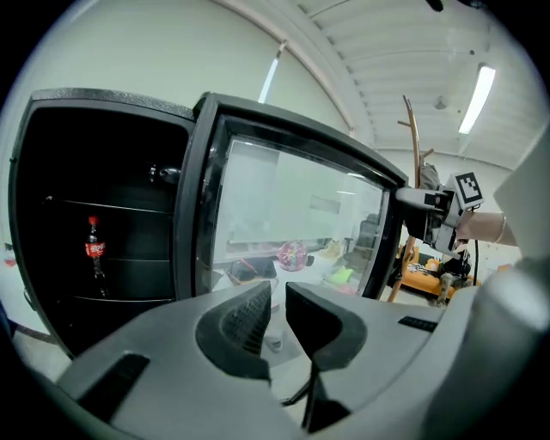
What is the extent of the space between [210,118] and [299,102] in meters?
1.33

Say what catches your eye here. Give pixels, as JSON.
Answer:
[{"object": "cola bottle", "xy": [92, 247]}]

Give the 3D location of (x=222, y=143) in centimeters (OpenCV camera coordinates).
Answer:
(-6.9, -9.3, 14.5)

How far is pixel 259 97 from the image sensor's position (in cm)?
73.6

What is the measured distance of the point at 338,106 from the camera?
56.13 inches

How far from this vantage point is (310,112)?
1.11 metres

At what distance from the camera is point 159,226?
1.157 feet

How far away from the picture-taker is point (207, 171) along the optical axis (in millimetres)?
140

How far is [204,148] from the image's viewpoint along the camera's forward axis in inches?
5.12

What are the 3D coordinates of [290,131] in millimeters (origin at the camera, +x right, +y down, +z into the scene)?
(19, -110, 149)

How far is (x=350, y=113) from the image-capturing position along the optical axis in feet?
5.06

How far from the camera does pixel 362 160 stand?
171mm
